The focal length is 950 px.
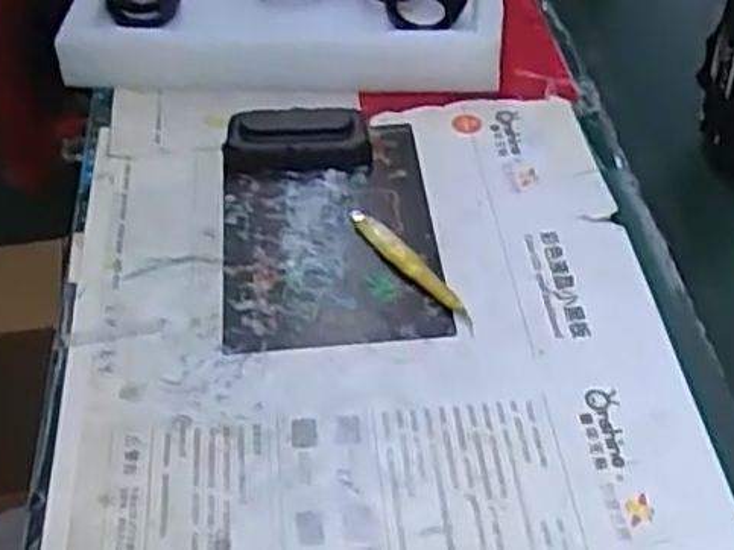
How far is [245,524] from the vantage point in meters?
0.51

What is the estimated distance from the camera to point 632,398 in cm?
55.8

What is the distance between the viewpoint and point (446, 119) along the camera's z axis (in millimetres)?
752

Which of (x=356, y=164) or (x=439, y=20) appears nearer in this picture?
(x=356, y=164)

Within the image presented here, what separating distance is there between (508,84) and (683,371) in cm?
33.9

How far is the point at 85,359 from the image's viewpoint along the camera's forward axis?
0.59 m

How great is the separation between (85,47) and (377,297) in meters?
0.35

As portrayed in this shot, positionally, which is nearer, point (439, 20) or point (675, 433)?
point (675, 433)

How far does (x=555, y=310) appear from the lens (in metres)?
0.61

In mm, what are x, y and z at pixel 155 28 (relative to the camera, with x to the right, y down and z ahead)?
(-177, -207, 796)

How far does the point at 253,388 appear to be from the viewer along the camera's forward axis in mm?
570

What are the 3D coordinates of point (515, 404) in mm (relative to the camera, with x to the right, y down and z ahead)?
(86, 75, 557)

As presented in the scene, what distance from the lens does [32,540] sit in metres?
0.51

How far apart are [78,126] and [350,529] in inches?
48.78

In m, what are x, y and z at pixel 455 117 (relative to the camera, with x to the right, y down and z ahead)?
(0.069, -0.123, 0.751)

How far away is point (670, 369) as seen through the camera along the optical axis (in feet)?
1.84

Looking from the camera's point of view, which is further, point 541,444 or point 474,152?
point 474,152

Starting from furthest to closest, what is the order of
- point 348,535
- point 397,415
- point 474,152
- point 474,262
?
point 474,152 → point 474,262 → point 397,415 → point 348,535

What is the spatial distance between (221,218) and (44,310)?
0.68 m

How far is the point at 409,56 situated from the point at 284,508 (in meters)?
0.41

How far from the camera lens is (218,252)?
648mm

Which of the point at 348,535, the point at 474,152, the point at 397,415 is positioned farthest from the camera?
the point at 474,152

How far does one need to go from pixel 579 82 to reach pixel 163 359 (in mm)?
409
